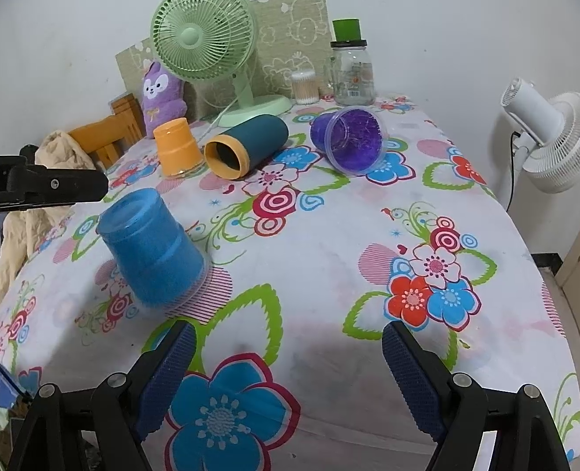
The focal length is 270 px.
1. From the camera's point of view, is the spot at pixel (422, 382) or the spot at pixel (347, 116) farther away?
The spot at pixel (347, 116).
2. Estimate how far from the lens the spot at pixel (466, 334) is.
136 mm.
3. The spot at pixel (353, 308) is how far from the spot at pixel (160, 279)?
134 mm.
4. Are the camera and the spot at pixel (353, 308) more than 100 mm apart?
Yes.
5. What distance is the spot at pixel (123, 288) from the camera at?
223 mm.
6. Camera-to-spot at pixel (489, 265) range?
169 mm.
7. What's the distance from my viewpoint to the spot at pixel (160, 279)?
173 mm.
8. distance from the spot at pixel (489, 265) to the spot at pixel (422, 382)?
152 mm.
